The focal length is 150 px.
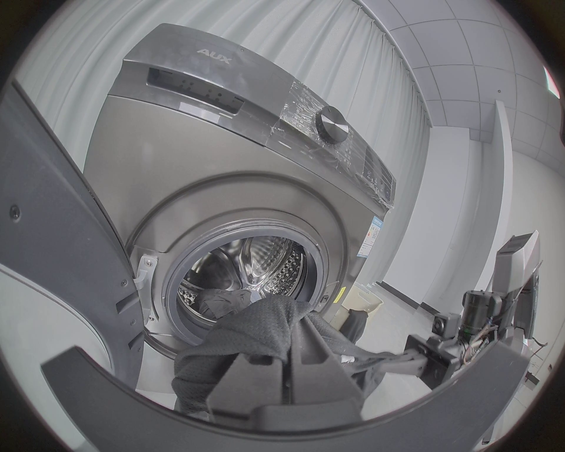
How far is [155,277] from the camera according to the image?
172 millimetres

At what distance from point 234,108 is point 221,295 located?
455 millimetres

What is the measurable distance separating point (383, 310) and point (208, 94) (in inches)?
79.11

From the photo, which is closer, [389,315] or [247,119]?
[247,119]

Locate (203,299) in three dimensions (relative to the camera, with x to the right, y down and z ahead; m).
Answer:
(-0.250, 0.233, 0.421)

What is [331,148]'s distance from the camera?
0.215 meters

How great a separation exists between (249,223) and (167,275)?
140 millimetres

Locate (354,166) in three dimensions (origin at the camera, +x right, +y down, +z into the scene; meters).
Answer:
(0.128, -0.105, 0.248)

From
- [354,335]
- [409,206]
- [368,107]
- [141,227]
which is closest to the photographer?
[141,227]

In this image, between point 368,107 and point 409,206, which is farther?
point 409,206

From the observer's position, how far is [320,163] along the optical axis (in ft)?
0.724

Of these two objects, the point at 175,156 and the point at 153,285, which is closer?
the point at 175,156

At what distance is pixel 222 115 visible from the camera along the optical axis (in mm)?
143

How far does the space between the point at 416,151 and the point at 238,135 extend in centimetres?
247.3

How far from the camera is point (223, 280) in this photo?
0.574 meters

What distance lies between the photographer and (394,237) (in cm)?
175.5

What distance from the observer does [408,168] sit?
4.874ft

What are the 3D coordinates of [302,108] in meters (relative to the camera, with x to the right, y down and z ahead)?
(0.028, -0.163, 0.180)

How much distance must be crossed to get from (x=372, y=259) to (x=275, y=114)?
6.203 ft

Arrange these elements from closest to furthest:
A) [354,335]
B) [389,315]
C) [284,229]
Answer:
1. [284,229]
2. [354,335]
3. [389,315]

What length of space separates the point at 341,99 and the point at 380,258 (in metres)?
1.789

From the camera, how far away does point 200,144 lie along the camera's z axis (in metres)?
0.146

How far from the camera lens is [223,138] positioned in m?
0.154
